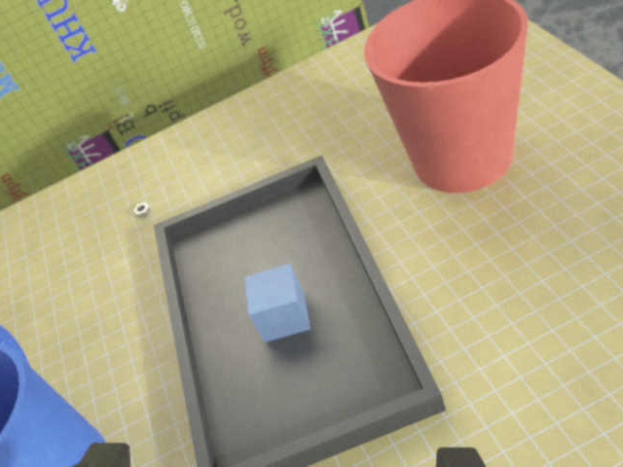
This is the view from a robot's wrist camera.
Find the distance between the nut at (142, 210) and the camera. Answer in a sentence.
The nut at (142, 210) has a depth from the camera of 19.3 inches.
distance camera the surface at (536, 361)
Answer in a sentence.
The z-distance from the camera to the surface at (536, 361) is 13.2 inches.
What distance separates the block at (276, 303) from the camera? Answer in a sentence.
From where the picture was taken, the block at (276, 303) is about 14.3 inches away.
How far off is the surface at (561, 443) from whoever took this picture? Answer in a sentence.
Seen from the camera, the surface at (561, 443) lies at a depth of 12.1 inches.
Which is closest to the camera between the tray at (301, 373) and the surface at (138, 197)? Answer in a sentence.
When the tray at (301, 373) and the surface at (138, 197) are compared by distance to the camera, the closer is the tray at (301, 373).
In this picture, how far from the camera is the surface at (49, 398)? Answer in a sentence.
Measured from the camera, the surface at (49, 398) is 12.7 inches away.
